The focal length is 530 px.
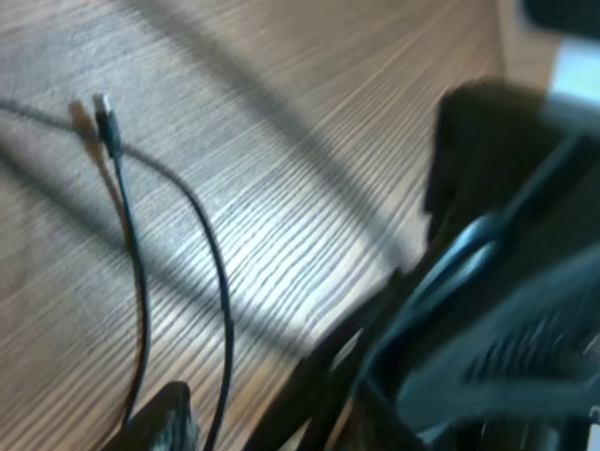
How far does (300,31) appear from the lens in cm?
35.3

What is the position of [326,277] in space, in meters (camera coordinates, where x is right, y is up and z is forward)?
(0.019, -0.039, 0.396)

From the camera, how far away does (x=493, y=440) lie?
0.373 metres

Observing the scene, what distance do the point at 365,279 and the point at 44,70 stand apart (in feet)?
0.997

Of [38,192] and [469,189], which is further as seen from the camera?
[38,192]

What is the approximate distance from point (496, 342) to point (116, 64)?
0.207 meters

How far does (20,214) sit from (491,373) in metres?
0.183

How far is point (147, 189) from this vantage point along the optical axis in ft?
0.845

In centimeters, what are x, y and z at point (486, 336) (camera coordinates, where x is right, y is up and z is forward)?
(3.6, -2.1, 10.3)

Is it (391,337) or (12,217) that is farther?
(12,217)

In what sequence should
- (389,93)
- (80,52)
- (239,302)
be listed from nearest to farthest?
1. (80,52)
2. (239,302)
3. (389,93)

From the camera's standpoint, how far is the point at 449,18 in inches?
22.48

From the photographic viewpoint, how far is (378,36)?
443 mm

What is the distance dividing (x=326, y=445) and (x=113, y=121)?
0.623 feet

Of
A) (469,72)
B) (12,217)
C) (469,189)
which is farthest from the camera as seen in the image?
(469,72)

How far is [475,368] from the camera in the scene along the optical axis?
106 millimetres

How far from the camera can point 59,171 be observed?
21.9cm

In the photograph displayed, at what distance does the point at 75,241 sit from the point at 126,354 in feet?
0.204

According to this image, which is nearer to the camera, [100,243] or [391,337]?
[391,337]

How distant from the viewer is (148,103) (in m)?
0.256

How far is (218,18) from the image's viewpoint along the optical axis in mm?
292

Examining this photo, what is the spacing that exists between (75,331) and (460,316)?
0.185 m

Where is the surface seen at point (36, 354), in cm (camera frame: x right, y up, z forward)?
(-11.0, -5.4, 21.5)
